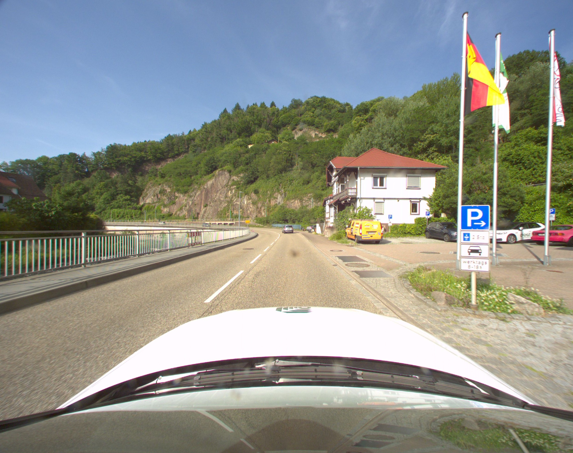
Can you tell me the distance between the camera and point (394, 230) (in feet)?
71.9

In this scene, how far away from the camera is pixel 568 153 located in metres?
20.4

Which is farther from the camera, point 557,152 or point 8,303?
point 557,152

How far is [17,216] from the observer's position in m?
36.1

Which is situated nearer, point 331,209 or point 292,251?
point 292,251

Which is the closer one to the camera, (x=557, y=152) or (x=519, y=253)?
(x=519, y=253)

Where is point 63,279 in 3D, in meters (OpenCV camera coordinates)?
(-6.02, 1.41, 5.70)

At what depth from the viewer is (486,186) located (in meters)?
18.2

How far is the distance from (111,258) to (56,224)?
50050 mm

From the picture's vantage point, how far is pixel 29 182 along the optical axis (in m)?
53.6

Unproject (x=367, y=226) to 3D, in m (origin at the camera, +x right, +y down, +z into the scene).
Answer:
(5.88, 0.11, 16.44)

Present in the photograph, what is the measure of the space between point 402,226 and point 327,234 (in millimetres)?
7847

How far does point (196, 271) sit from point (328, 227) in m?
22.1

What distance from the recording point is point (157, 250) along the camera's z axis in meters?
10.9

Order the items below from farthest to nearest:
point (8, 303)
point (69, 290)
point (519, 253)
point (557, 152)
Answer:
point (557, 152), point (519, 253), point (69, 290), point (8, 303)

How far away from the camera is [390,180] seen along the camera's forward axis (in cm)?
2357

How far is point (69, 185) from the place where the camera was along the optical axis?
46694 mm

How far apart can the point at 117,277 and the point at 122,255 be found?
2.66 metres

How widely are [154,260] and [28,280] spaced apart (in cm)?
363

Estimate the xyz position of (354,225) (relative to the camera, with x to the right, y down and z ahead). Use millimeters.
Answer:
(5387, 27, 17986)

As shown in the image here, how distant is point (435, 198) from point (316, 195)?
175 ft

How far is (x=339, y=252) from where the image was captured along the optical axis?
12.1 meters

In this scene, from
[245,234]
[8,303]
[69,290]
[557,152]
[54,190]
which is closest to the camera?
[8,303]
